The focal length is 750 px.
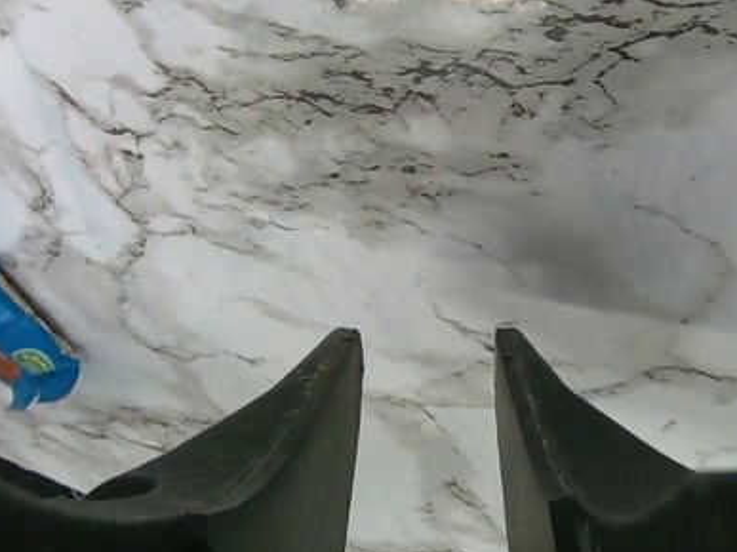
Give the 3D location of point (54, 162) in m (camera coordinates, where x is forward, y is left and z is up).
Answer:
(0.216, 0.086, 0.032)

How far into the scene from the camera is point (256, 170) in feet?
0.578

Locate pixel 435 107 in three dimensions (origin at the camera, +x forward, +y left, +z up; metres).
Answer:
(0.139, -0.013, 0.032)

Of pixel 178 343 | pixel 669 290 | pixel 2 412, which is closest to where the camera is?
pixel 669 290

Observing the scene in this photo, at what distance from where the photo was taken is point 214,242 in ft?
0.666

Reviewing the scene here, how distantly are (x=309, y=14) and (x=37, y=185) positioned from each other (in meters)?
0.125

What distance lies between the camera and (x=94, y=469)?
374mm

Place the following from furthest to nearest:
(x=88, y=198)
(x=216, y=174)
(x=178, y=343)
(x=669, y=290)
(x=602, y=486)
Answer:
1. (x=178, y=343)
2. (x=88, y=198)
3. (x=216, y=174)
4. (x=669, y=290)
5. (x=602, y=486)

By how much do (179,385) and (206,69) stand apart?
0.451ft

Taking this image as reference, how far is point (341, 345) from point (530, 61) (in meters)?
0.059

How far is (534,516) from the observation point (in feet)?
0.257

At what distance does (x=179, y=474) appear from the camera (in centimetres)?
8.1

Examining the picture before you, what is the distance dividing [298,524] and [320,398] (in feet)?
0.061

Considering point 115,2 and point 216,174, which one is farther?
point 216,174

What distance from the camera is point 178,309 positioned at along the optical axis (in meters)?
0.235

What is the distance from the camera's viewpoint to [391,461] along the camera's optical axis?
0.232 meters

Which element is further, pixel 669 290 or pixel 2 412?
pixel 2 412

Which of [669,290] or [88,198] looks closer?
[669,290]

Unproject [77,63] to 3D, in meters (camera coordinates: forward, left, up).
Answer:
(0.184, 0.069, 0.050)

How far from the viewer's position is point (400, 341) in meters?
0.191

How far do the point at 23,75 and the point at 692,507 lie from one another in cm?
20.1

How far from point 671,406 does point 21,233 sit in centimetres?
20.5

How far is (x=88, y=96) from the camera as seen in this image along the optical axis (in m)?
0.189
